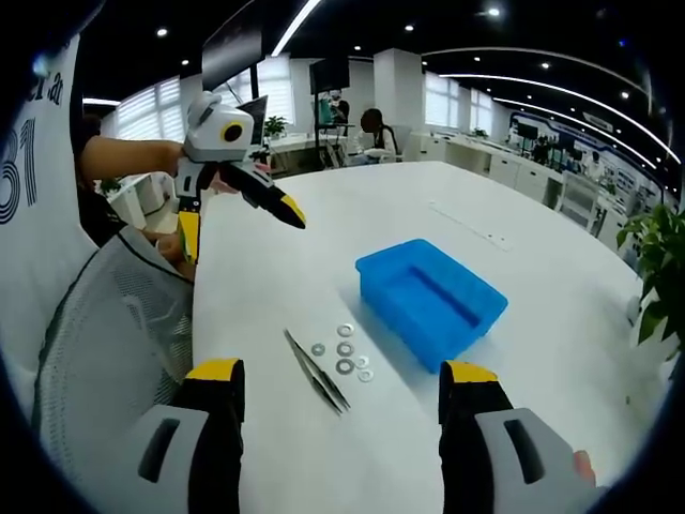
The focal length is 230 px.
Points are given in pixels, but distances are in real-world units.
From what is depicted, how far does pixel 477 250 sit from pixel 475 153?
3069mm

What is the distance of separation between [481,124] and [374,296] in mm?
6702

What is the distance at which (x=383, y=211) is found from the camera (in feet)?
1.771

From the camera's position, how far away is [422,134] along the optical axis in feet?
10.212

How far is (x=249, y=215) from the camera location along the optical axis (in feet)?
1.815

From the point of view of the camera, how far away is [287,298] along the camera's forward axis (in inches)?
12.14

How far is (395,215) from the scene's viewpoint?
20.49 inches

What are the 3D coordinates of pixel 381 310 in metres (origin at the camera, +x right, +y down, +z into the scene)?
(0.046, 0.058, 0.269)

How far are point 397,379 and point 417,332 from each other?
54mm

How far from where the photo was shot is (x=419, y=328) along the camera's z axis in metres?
0.207

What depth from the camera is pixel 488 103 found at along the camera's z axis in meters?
4.125

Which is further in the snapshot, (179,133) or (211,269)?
(179,133)

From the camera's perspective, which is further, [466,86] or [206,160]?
[466,86]

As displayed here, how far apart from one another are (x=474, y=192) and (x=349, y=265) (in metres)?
0.631

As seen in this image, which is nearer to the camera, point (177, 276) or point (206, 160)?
point (206, 160)

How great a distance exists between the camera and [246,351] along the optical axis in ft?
0.770

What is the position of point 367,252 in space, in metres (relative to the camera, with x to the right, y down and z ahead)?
(0.041, -0.018, 0.396)

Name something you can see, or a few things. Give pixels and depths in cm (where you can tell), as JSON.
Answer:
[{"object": "grey mesh chair", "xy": [107, 343]}, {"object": "washers", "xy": [345, 351], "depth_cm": 23.9}]
